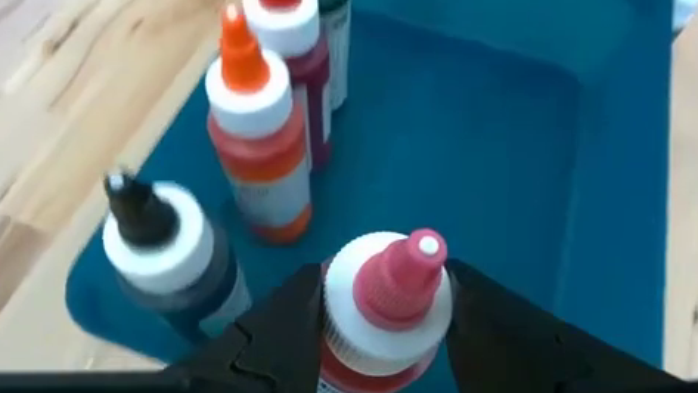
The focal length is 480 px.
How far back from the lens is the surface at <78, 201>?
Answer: It's about 23.9 cm away.
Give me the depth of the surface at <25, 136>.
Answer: Somewhere near 25.6 cm.
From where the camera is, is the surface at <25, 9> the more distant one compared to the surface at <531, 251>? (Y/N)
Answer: Y
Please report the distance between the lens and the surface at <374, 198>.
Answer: Roughly 24.8 cm from the viewpoint.
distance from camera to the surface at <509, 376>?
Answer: The camera is 7.1 cm from the surface at <509, 376>.
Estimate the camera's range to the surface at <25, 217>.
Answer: That's 23.3 cm.
